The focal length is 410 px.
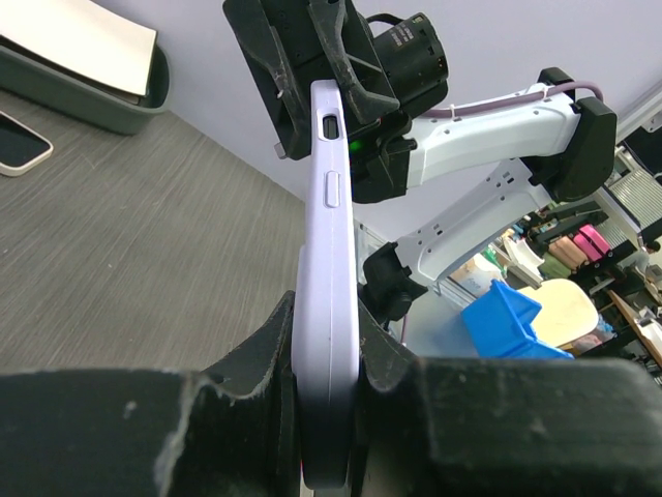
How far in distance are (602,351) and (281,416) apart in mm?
3525

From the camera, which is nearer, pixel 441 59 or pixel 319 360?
pixel 319 360

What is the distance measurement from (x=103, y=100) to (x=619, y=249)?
4698 mm

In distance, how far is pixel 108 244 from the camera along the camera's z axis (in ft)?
1.488

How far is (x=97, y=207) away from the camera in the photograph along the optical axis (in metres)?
0.477

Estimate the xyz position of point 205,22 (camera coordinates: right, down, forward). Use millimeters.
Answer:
(-211, -381, 671)

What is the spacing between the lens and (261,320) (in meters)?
0.531

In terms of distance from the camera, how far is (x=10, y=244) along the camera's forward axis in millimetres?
384

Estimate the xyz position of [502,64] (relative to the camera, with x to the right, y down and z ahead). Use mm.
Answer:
(291, -318, 688)

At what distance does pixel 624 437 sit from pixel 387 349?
0.061 metres

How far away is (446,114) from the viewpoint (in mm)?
390

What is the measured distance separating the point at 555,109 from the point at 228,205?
464mm

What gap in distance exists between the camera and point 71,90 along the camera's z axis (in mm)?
504

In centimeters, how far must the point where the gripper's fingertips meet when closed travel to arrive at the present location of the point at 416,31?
24.8

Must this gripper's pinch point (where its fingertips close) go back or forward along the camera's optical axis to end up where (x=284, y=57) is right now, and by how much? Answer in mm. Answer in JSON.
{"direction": "forward", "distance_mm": 53}

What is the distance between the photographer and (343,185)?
11.6 centimetres

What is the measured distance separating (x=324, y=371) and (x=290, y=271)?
1.844 feet

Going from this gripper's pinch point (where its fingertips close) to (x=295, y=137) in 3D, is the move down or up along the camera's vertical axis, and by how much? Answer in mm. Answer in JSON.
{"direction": "up", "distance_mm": 81}

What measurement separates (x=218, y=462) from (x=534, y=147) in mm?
451

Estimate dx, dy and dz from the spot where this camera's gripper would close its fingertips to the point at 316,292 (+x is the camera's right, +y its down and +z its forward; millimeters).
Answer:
(0, -9, -59)

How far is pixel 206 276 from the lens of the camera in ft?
1.705

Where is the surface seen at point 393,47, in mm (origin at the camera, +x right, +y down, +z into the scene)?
(46, -153, 304)

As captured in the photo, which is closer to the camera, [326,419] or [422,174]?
[326,419]

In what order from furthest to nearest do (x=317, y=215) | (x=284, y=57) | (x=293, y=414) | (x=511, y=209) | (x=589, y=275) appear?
1. (x=589, y=275)
2. (x=511, y=209)
3. (x=284, y=57)
4. (x=317, y=215)
5. (x=293, y=414)

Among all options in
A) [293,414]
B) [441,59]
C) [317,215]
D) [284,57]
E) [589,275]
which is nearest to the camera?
[293,414]

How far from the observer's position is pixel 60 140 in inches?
19.92

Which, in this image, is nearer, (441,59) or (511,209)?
(441,59)
